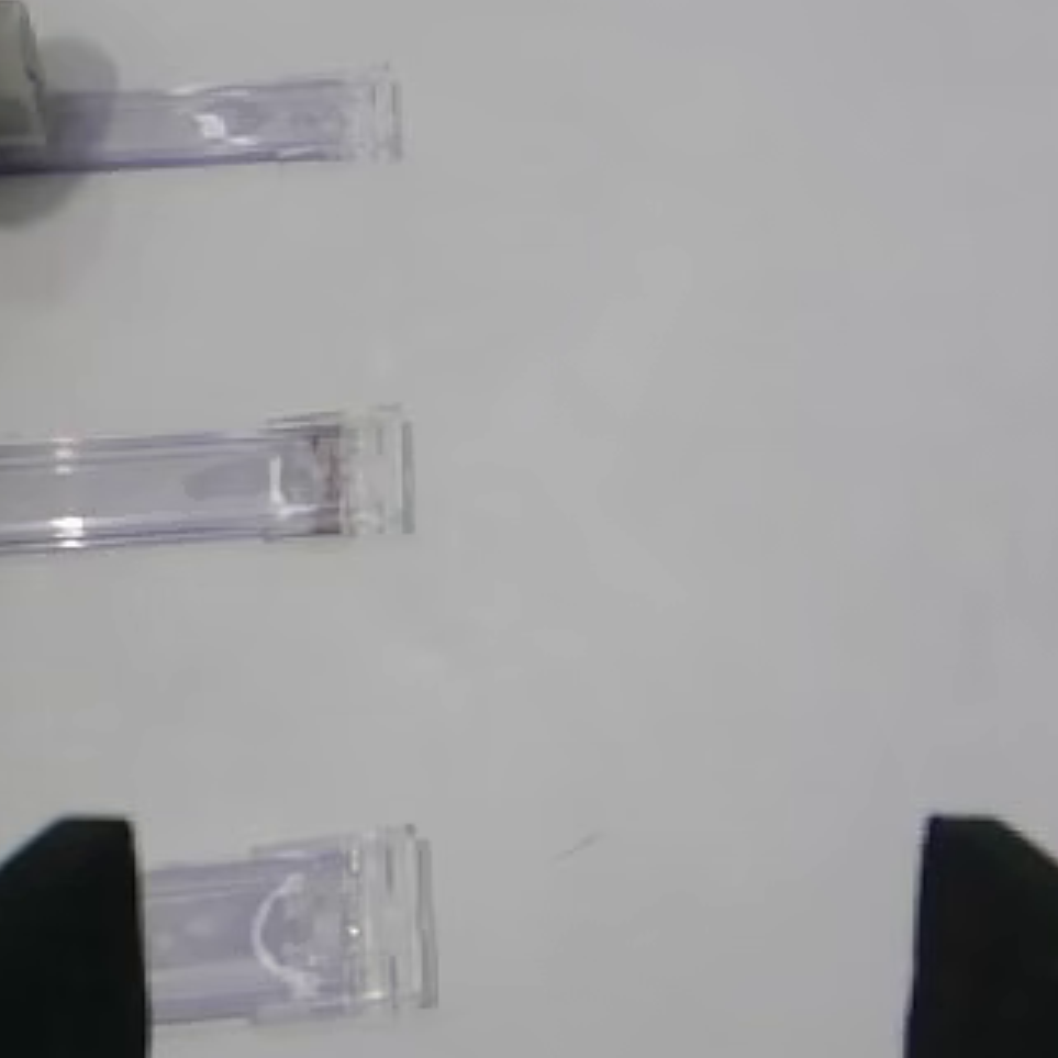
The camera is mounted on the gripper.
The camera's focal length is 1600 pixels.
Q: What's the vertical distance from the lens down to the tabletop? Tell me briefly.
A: The camera is 31.9 cm above the tabletop.
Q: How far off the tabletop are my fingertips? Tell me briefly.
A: To bring its tips level with the tabletop, the hand must descend 20.5 cm.
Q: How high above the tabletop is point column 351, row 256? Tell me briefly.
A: Relative to the tabletop, the height of point column 351, row 256 is 0.0 cm.
